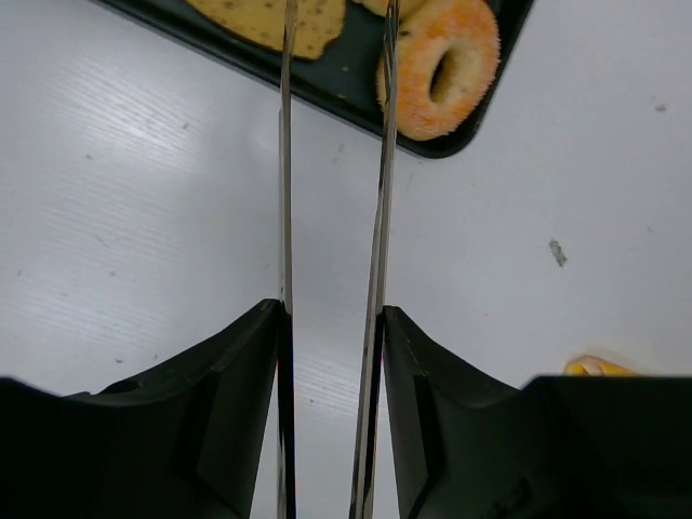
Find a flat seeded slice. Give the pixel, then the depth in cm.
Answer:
(271, 16), 27 cm
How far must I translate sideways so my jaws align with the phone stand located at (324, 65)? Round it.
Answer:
I can't answer that: there isn't a phone stand in the photo.
